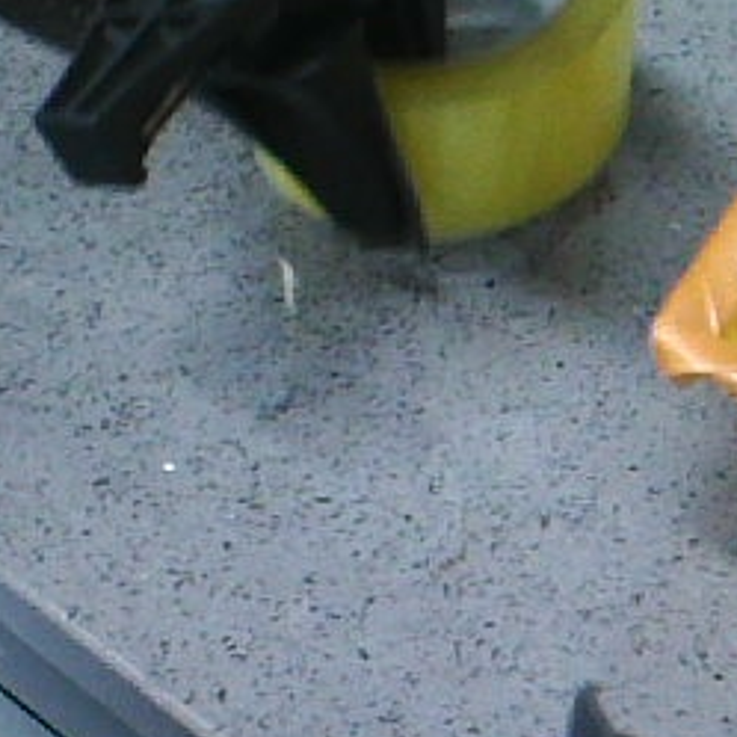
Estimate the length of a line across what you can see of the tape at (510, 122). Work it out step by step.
Real size: about 7.1 cm
Edge pixels: (385, 94), (634, 8)
Apparent size = sqrt((634 - 385)^2 + (94 - 8)^2) = 263 px
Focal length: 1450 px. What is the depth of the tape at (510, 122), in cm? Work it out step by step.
Distance = focal length * real size / apparent size = 1450 * 7.1 / 263 = 39.1 cm
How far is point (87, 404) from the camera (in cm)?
39.6
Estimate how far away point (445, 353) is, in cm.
39.6
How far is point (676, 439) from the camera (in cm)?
37.3
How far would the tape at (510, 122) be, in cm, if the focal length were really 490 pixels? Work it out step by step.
Distance = focal length * real size / apparent size = 490 * 7.1 / 263 = 13.2 cm
